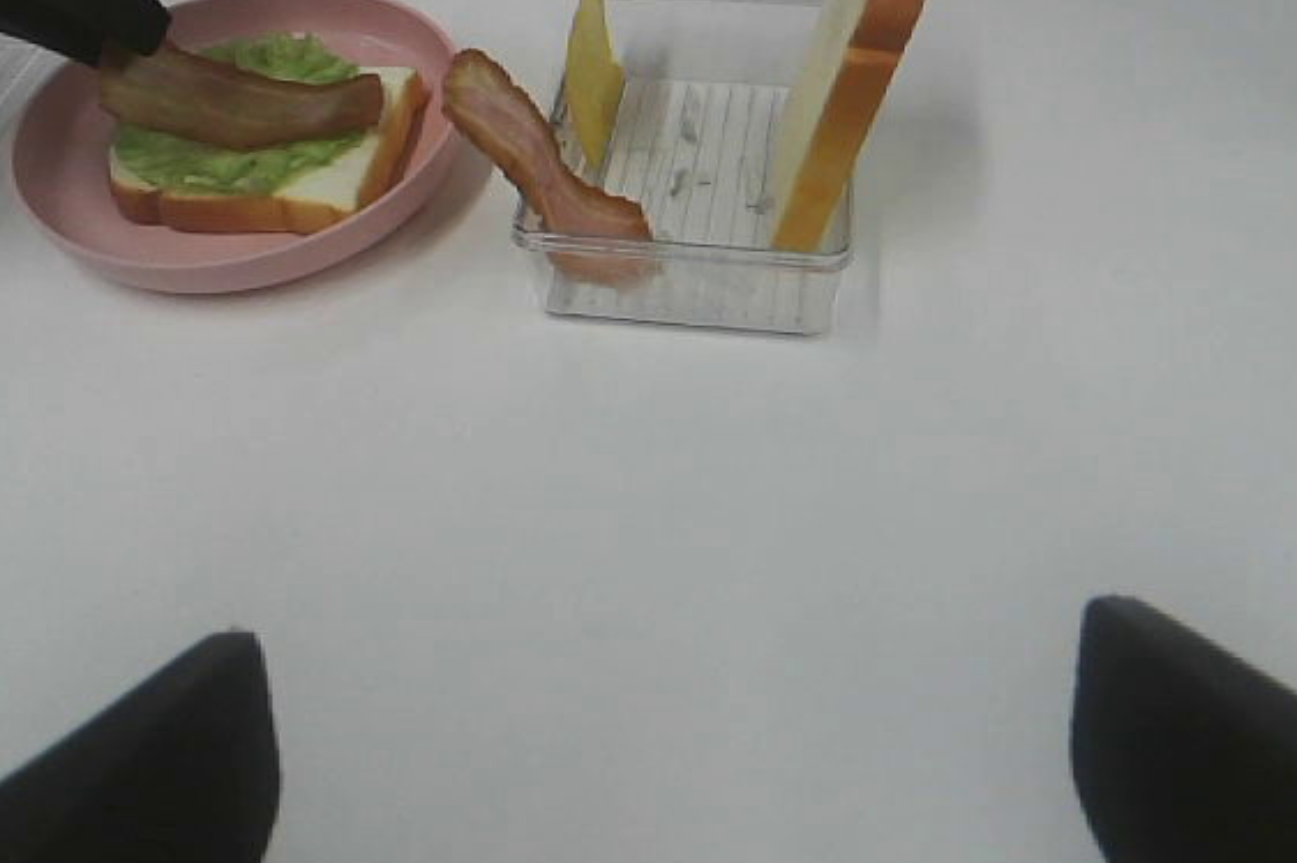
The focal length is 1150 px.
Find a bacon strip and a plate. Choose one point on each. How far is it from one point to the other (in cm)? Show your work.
Bacon strip: pixel (176, 91), depth ≈ 49.6 cm
Plate: pixel (63, 137), depth ≈ 54.3 cm
Gap in the image plane ≈ 7.2 cm
Depth gap = 54.3 - 49.6 = 4.7 cm
Total distance = √(gap in the image plane² + depth gap²) = √(7.2² + 4.7²) = 8.6 cm
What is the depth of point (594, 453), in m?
0.436
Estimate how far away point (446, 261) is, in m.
0.505
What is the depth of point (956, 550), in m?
0.404
